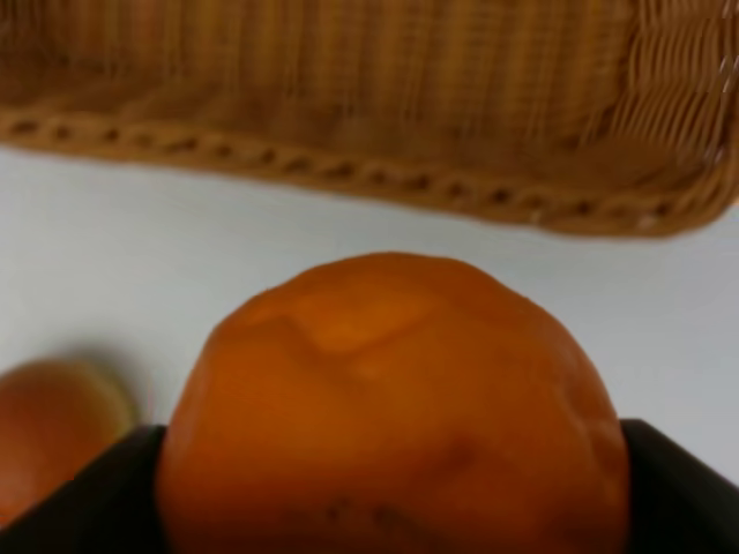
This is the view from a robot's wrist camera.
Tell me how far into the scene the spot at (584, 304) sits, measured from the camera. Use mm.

Looks like 292 millimetres.

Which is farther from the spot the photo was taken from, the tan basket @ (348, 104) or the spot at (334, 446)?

The tan basket @ (348, 104) sits farther back.

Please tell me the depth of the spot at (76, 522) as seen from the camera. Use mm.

Somewhere near 93 millimetres.

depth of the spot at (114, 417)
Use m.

0.281 metres.

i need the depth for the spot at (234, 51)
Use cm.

Close to 25.9 centimetres.

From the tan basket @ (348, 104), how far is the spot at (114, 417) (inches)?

About 6.1 inches.

